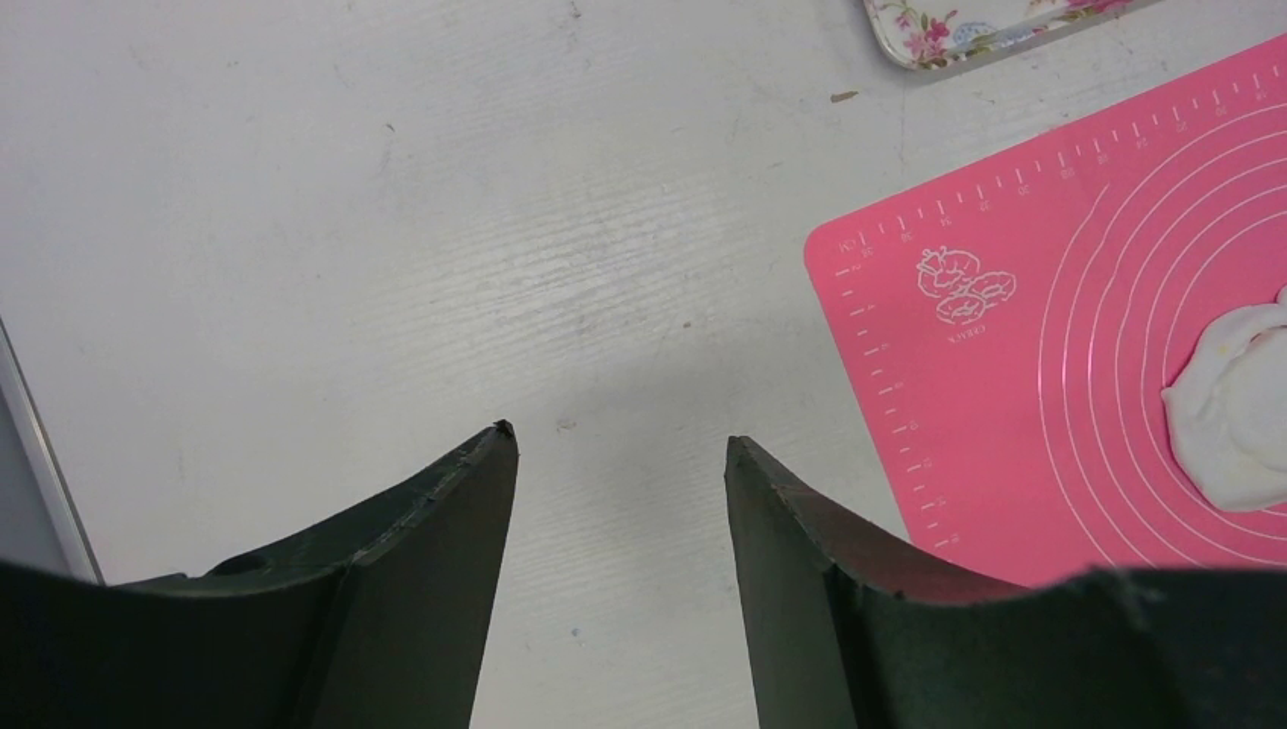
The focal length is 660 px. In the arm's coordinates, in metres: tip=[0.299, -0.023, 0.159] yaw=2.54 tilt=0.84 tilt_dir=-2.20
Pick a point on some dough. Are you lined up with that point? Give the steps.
Dough: pixel (1227, 395)
Going straight down, the gripper lands at: (622, 394)
Error right in the picture ≈ 0.276 m
Error up in the picture ≈ 0.000 m
Picture right, in the arm's axes = (cos(yaw), sin(yaw)) = (cos(2.54), sin(2.54)) = (-0.824, 0.566)
Picture up, in the arm's axes = (-sin(yaw), cos(yaw)) = (-0.566, -0.824)
Move = error right × picture right + error up × picture up = 0.276 × (-0.824, 0.566) + 0.000 × (-0.566, -0.824) = (-0.227, 0.156) m
Target = tip + move = (0.299, -0.023) + (-0.227, 0.156) = (0.072, 0.133) m
Length of the move = √((-0.227)² + 0.156²) = 0.275 m
Lined up (within 0.02 m)? 0.275 ≥ 0.02, so no
